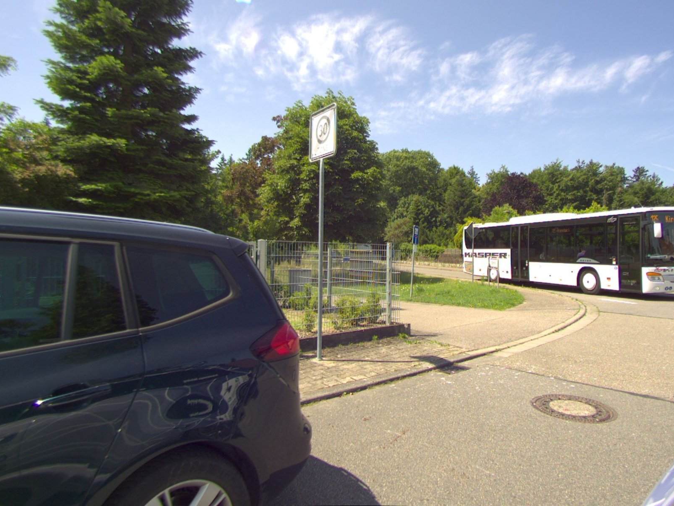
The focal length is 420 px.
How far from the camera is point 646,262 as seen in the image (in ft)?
43.4

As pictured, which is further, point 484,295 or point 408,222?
point 408,222

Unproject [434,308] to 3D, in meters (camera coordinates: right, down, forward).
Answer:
(2.77, 1.51, 11.75)

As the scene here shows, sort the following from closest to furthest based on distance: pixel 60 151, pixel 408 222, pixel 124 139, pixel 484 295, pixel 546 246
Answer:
pixel 60 151
pixel 124 139
pixel 484 295
pixel 546 246
pixel 408 222

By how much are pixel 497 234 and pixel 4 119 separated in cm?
2253

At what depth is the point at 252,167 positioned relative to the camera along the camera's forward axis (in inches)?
1185

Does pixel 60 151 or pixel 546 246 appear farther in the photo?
pixel 546 246

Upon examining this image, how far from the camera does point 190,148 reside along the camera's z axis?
11877 mm

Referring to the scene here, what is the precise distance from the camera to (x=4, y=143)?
350 inches

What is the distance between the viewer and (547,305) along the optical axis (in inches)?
457

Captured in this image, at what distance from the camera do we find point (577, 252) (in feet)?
52.7

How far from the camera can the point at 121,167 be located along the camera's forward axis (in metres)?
11.0

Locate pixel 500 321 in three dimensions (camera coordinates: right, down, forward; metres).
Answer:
(3.57, 1.44, 8.95)

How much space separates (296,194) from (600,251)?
14.2m

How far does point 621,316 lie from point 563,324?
8.35 feet

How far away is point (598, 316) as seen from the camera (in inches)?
380

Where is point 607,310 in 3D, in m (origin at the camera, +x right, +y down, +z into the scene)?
(7.16, 1.46, 10.73)

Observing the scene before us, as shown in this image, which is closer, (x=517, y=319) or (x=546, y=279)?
(x=517, y=319)

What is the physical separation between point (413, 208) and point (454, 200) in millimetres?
16813

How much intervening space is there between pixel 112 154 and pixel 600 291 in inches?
648

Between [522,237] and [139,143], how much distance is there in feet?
64.6

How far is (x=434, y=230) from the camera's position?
178ft

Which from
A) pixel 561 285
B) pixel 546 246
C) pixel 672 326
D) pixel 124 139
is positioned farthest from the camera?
pixel 561 285
